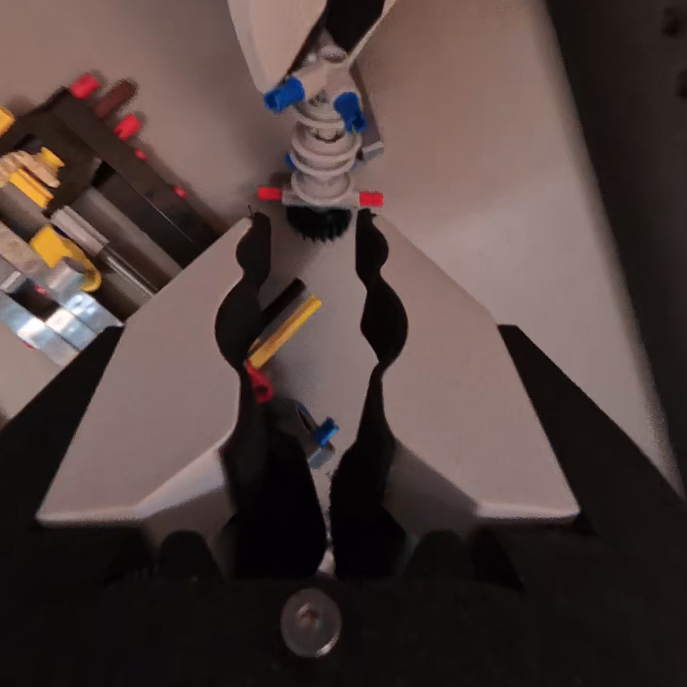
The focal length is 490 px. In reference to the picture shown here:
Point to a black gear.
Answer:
(313, 223)

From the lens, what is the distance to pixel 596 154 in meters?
0.181

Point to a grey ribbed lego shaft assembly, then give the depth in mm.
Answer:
(319, 158), 121 mm

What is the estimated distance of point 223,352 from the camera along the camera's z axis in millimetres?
90

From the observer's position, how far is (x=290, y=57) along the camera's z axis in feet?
0.328

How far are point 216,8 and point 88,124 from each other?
54mm

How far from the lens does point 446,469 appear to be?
0.072 meters

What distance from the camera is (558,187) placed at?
186 mm

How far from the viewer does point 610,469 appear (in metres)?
0.074

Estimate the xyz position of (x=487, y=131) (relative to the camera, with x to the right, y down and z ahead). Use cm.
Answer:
(5.2, -7.8, 17.3)

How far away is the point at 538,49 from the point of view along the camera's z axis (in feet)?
0.554

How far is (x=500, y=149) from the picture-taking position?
176 mm

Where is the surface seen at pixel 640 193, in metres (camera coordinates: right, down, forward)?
(0.107, -0.056, 0.179)
